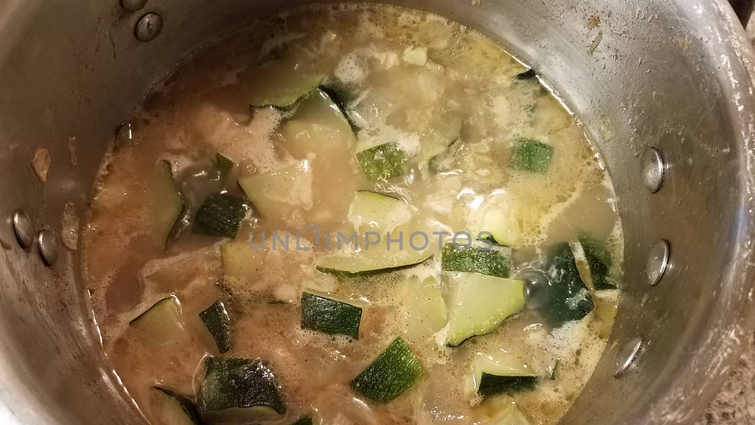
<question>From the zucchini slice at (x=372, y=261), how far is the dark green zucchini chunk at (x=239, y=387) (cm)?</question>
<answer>roughly 6.8 cm</answer>
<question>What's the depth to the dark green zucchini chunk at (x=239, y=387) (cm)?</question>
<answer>30.2 cm, roughly.</answer>
